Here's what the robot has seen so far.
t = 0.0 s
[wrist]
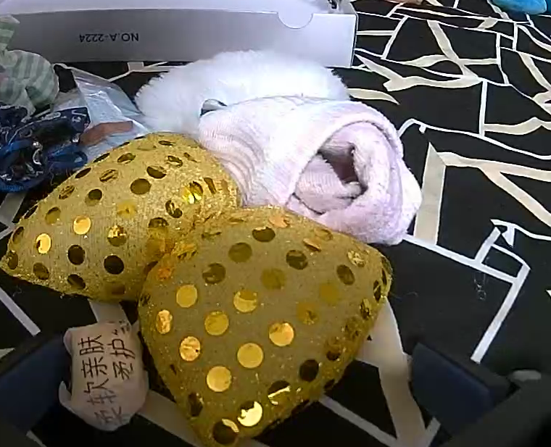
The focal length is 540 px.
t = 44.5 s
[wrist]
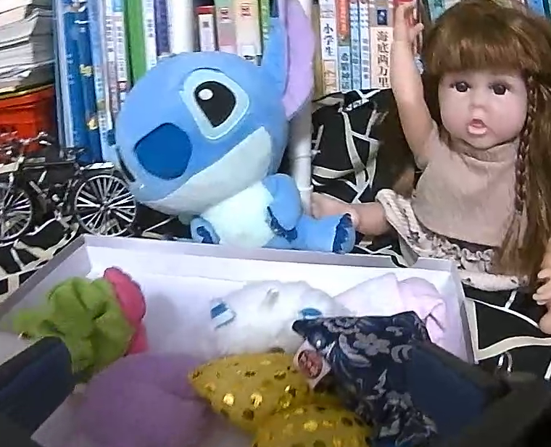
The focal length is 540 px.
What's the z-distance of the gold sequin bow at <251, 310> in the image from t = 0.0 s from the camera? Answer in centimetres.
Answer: 12.9 centimeters from the camera.
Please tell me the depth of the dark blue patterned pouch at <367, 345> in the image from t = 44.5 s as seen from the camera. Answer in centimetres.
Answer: I'd say 24.8 centimeters.
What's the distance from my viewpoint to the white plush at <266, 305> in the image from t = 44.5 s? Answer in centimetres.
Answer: Roughly 28.1 centimeters from the viewpoint.
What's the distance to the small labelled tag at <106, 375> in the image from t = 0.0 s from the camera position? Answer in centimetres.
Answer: That's 13.2 centimeters.
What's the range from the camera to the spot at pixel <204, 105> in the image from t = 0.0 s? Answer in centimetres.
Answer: Approximately 19.2 centimeters.
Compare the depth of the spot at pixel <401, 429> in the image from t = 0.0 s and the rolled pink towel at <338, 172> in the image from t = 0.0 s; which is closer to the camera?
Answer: The nearer one is the spot at pixel <401, 429> in the image from t = 0.0 s.
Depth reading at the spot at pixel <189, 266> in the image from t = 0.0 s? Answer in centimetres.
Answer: Close to 13.8 centimeters.
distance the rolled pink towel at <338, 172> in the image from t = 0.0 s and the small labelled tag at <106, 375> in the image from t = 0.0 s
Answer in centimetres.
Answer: It's about 8.9 centimeters.
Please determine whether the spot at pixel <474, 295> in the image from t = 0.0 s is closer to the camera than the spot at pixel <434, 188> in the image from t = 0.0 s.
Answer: yep
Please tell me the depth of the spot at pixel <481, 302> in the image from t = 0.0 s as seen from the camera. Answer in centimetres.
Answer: 17.4 centimeters from the camera.
